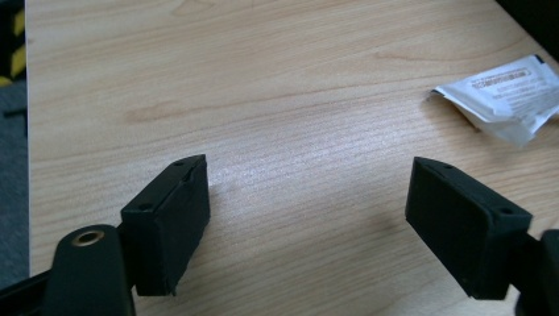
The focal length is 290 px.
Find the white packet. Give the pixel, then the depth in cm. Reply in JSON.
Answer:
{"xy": [505, 99], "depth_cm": 12.6}

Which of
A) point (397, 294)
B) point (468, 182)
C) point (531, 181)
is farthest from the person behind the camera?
point (531, 181)

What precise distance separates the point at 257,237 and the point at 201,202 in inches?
1.17

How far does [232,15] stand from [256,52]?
2.7 centimetres

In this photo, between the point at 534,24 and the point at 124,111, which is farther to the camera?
the point at 534,24

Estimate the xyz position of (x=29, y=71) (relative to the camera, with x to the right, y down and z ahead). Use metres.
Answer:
(-0.111, -0.038, 0.126)

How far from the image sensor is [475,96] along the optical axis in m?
0.123

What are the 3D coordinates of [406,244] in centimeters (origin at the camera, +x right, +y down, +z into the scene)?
(4.7, 3.2, 10.6)

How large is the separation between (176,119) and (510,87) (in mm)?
150

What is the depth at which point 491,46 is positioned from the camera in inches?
5.95

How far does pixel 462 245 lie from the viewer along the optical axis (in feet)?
0.226

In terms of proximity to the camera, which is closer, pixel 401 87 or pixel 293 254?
pixel 293 254

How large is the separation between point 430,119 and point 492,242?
80 millimetres

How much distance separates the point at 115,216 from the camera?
0.339 ft

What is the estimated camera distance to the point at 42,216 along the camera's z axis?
102mm

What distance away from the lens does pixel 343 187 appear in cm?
11.3

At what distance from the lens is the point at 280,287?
3.84 inches

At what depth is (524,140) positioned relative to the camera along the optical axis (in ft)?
0.371
